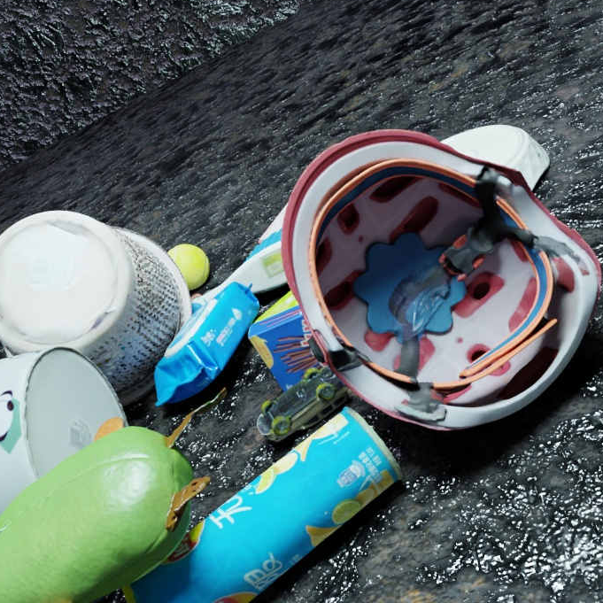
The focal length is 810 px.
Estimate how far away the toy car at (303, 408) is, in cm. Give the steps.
Edge pixels: (261, 434), (338, 378)
Physical size: about 8.8 cm
Size in the image = sqrt((338 - 261)^2 + (434 - 378)^2) = 95 px
Depth = focal length * physical size / size in the image = 810 * 8.8 / 95 = 75.0 cm
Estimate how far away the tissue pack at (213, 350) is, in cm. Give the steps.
Edge pixels: (244, 284), (159, 405)
Physical size: about 16.5 cm
Size in the image = sqrt((244 - 159)^2 + (405 - 284)^2) = 148 px
Depth = focal length * physical size / size in the image = 810 * 16.5 / 148 = 90.3 cm
